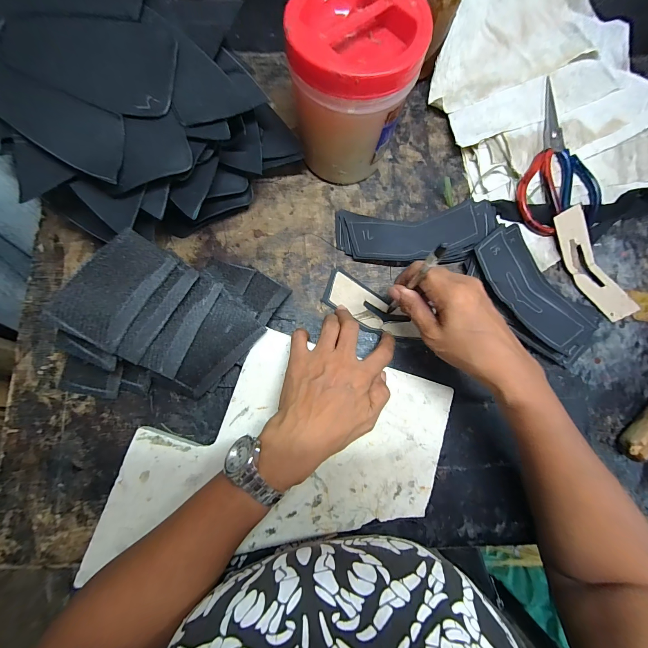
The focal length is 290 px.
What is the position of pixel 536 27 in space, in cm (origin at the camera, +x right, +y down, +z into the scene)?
(27.1, -38.0, 37.0)

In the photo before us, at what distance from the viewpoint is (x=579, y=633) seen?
222mm

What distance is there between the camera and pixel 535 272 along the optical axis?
34.0 cm

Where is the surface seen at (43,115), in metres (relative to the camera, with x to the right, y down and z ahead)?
(-0.248, -0.185, 0.256)

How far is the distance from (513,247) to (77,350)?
0.484m

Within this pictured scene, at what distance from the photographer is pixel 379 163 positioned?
372mm

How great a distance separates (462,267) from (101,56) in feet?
1.380

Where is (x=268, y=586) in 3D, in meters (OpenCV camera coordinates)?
(-0.038, 0.177, 0.196)

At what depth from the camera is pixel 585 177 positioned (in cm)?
36.0

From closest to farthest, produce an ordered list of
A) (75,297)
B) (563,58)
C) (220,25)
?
1. (75,297)
2. (220,25)
3. (563,58)

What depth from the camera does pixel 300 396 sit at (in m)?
0.252

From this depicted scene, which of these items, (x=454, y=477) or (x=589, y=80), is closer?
(x=454, y=477)

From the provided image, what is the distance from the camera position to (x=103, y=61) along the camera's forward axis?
26.6 centimetres

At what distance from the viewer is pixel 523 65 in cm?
36.5

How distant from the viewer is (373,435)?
295mm

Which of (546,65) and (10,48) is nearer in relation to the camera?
(10,48)

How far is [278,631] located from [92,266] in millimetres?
311

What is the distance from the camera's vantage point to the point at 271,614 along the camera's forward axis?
0.592ft

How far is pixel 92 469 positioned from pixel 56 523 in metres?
0.059

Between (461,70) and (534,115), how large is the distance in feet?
0.365

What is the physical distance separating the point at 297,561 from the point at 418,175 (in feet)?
1.387

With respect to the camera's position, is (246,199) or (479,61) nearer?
(246,199)

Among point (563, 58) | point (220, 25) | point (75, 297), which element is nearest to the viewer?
point (75, 297)
